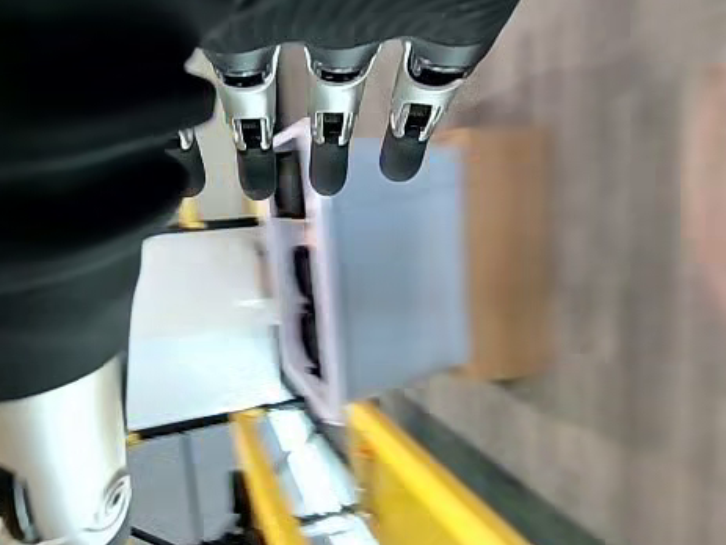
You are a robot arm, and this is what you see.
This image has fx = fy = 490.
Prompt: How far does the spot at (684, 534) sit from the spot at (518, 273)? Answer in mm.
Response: I get 413 mm.

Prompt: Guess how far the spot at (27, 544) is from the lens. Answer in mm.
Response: 67 mm, roughly.

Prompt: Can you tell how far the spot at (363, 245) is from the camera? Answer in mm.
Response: I'd say 724 mm.

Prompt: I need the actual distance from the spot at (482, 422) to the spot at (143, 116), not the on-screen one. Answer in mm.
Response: 1149 mm

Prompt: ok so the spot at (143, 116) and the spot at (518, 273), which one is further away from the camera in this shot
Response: The spot at (518, 273).

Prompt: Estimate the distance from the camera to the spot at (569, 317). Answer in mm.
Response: Its depth is about 837 mm.

